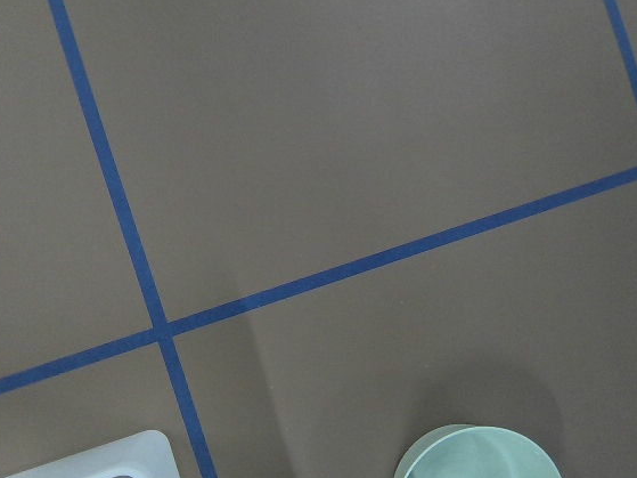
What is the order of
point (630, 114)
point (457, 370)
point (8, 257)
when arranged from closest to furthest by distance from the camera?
point (8, 257), point (457, 370), point (630, 114)

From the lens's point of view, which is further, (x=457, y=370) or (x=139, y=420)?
(x=457, y=370)

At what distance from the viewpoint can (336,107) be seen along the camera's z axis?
386mm

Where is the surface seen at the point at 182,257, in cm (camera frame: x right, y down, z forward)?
(-9.4, 1.3, 36.6)

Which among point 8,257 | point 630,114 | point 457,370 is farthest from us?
point 630,114

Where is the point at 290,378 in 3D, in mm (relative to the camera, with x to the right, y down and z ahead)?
(-20, 98, 370)

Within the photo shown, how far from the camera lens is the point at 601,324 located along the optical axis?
0.40 m

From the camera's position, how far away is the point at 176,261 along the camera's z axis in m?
0.36

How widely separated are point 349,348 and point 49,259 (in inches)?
8.43

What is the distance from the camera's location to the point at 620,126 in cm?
41.3

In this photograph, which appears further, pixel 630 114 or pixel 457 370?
pixel 630 114

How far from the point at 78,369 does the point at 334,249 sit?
193 mm

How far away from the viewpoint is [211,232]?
0.37 metres

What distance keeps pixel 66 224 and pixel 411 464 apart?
28.0 cm

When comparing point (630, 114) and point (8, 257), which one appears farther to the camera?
point (630, 114)

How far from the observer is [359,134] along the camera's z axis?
0.39m

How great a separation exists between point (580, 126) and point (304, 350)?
269 millimetres

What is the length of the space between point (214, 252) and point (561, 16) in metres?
0.32

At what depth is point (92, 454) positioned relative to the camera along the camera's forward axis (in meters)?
0.33

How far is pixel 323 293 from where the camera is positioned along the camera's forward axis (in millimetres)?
377

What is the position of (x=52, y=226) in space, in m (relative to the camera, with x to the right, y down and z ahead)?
(-0.179, -0.008, 0.356)

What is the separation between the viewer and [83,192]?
0.36m

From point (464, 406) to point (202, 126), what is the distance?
0.28 m
